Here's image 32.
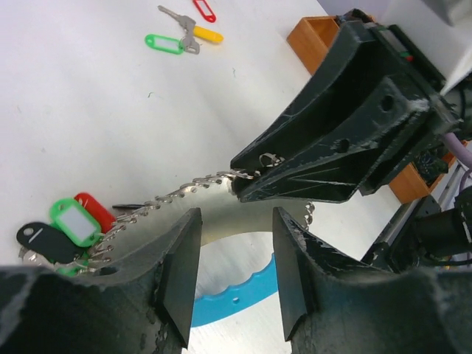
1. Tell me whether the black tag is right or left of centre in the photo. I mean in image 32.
left
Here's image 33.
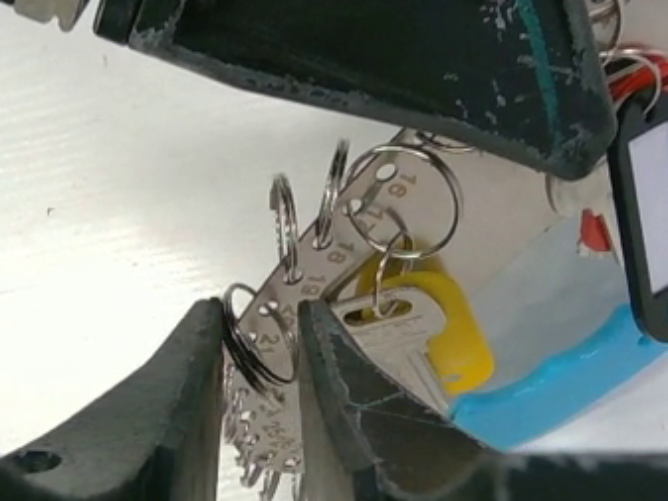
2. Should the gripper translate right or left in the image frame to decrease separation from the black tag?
right
